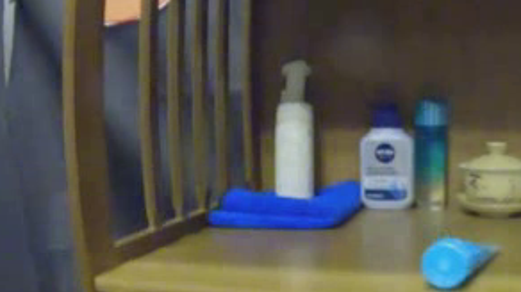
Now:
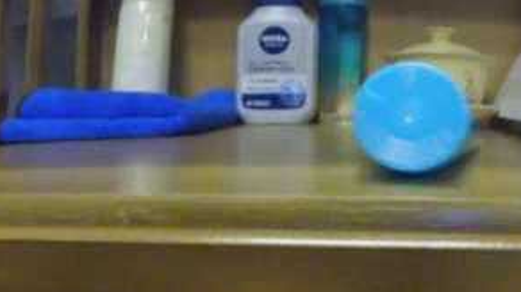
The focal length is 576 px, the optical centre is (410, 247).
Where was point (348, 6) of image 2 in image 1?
[434, 126]
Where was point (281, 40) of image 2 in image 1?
[389, 152]
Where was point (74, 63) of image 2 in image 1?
[244, 156]
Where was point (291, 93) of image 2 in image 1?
[397, 189]
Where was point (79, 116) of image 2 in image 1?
[259, 212]
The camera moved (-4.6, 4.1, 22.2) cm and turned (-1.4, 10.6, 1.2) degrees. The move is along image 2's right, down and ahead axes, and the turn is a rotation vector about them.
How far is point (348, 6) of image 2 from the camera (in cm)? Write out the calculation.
In image 1: (434, 126)
Lens distortion: too large to triangulate
Estimated depth ≈ 40.1 cm
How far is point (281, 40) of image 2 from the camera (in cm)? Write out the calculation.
In image 1: (389, 152)
Lens distortion: too large to triangulate
Estimated depth ≈ 39.4 cm
